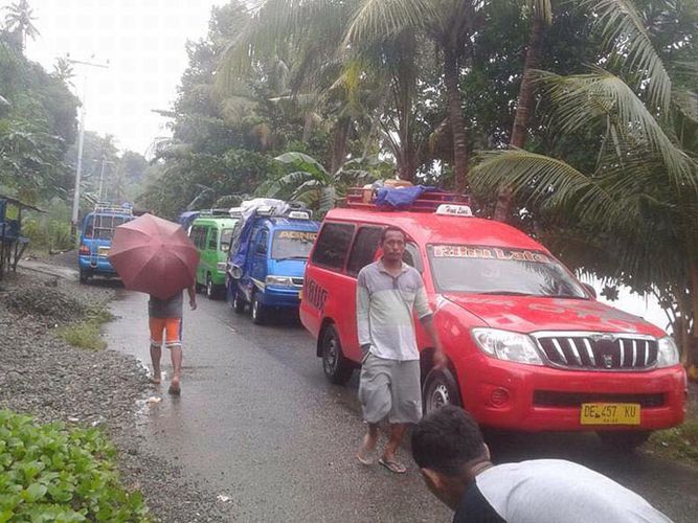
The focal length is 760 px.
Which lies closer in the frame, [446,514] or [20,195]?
[446,514]

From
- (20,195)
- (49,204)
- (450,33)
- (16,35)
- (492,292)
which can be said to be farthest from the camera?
(16,35)

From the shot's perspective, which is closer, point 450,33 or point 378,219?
point 378,219

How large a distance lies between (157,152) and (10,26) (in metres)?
19.7

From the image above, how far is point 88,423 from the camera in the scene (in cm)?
626

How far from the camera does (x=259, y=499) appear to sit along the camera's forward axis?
4.95 metres

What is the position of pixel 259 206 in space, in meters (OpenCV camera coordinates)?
(-1.86, -1.14, 15.80)

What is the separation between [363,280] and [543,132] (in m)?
7.76

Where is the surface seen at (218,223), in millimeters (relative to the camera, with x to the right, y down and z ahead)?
(-3286, -960, 19227)

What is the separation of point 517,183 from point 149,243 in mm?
4658

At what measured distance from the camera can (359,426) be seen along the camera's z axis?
22.8ft

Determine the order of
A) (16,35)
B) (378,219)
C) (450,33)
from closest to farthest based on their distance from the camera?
1. (378,219)
2. (450,33)
3. (16,35)

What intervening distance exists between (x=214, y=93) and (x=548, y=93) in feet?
19.5

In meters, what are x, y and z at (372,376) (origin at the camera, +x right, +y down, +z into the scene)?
(0.17, 0.83, 5.53)

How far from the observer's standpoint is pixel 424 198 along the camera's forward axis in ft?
28.7

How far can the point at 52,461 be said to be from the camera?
429 centimetres

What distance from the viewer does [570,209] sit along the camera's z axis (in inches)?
381

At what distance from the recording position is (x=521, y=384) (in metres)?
5.38

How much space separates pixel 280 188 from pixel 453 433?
1853cm

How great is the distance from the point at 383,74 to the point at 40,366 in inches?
316

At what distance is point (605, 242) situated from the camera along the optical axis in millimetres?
10265

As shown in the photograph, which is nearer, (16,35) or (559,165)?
(559,165)

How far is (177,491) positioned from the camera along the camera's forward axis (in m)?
4.86
